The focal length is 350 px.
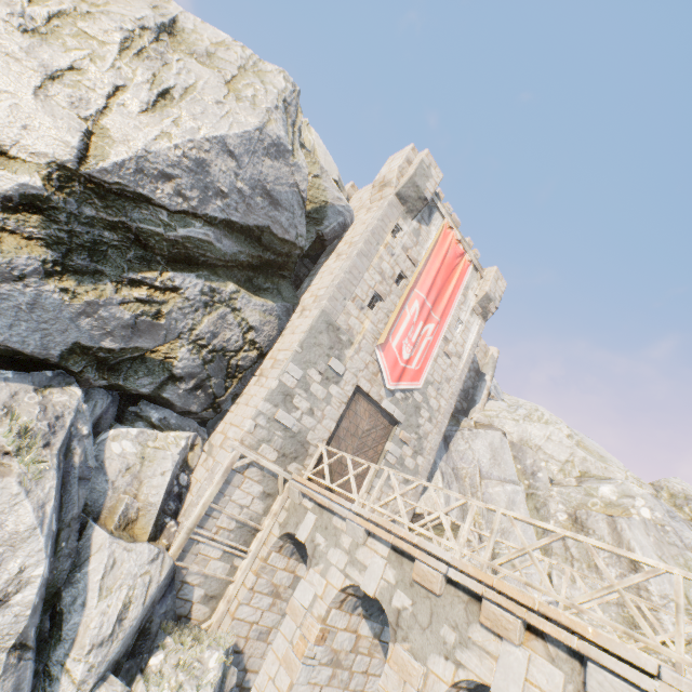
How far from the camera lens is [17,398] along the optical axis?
7.24 meters

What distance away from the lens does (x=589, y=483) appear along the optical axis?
2109 cm

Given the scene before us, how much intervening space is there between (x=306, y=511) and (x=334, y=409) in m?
3.64

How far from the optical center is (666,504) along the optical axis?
21.9 metres

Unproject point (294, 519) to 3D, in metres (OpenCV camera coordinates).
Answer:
(-1.55, 5.23, 10.43)

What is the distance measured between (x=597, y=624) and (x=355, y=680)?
14.1 m

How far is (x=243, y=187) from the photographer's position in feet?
35.7

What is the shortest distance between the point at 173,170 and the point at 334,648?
12.4 metres

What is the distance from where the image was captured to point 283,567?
10672 millimetres

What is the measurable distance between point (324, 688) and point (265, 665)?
1465 mm

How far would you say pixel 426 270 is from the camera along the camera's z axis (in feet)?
52.3

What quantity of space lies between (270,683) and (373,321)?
11.0m

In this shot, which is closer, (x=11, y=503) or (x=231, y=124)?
(x=11, y=503)

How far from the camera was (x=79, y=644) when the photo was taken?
22.0ft

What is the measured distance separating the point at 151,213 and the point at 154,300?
87.0 inches

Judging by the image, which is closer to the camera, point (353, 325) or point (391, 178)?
point (353, 325)

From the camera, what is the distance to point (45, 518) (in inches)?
254

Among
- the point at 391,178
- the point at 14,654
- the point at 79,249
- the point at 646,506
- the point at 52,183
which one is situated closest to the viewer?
the point at 14,654

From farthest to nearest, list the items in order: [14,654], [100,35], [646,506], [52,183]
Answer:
[646,506] → [100,35] → [52,183] → [14,654]

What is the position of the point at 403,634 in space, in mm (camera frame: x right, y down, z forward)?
(1114, 5550, 6664)

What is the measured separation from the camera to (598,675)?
15.3ft

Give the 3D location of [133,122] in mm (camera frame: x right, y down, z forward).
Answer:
(-5220, -5485, 8500)

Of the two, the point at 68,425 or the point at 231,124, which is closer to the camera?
the point at 68,425
